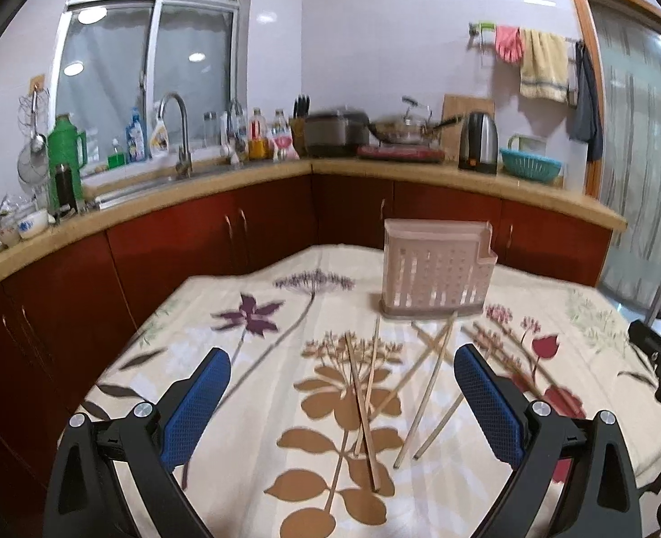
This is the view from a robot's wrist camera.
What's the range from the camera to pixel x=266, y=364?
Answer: 35.4 centimeters.
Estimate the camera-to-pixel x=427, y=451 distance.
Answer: 22.8 centimeters.
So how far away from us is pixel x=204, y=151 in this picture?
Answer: 121.3 centimeters.
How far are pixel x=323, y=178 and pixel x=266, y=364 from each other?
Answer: 84.8 centimeters.
